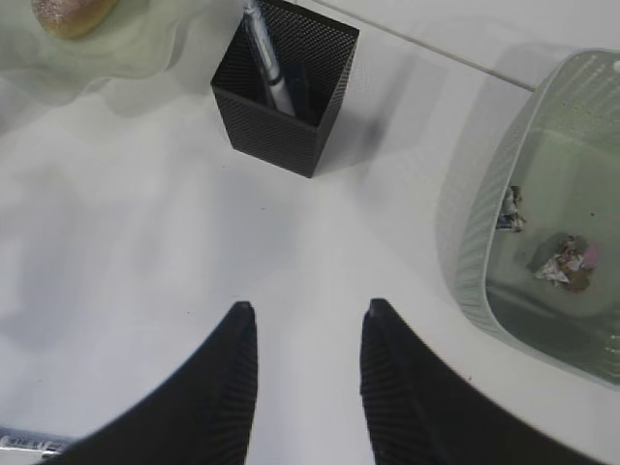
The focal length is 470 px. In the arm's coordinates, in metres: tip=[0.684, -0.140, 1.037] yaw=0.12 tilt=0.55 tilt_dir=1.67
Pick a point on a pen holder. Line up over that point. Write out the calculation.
Pen holder: at (308, 39)
Going straight down, the gripper lands at: (297, 286)
Error right in the picture ≈ 0.007 m
Error up in the picture ≈ 0.169 m
Picture right, in the arm's axes = (cos(yaw), sin(yaw)) = (cos(0.12), sin(0.12)) = (0.993, 0.120)
Picture up, in the arm's axes = (-sin(yaw), cos(yaw)) = (-0.120, 0.993)
Move = error right * picture right + error up * picture up = 0.007 * (0.993, 0.120) + 0.169 * (-0.120, 0.993) = (-0.013, 0.169) m
Goal = tip + move = (0.684, -0.140) + (-0.013, 0.169) = (0.671, 0.029) m
Length of the move = sqrt((-0.013)^2 + 0.169^2) = 0.169 m
Lined up already (within 0.02 m)? 0.169 >= 0.02, so no
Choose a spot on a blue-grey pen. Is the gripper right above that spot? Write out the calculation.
Blue-grey pen: at (278, 89)
Going straight down, the gripper lands at: (297, 286)
Error right in the picture ≈ -0.013 m
Error up in the picture ≈ 0.136 m
Picture right, in the arm's axes = (cos(yaw), sin(yaw)) = (cos(0.12), sin(0.12)) = (0.993, 0.120)
Picture up, in the arm's axes = (-sin(yaw), cos(yaw)) = (-0.120, 0.993)
Move = error right * picture right + error up * picture up = -0.013 * (0.993, 0.120) + 0.136 * (-0.120, 0.993) = (-0.029, 0.133) m
Goal = tip + move = (0.684, -0.140) + (-0.029, 0.133) = (0.655, -0.007) m
Length of the move = sqrt((-0.029)^2 + 0.133^2) = 0.136 m
Lined up (within 0.02 m)? 0.136 >= 0.02, so no
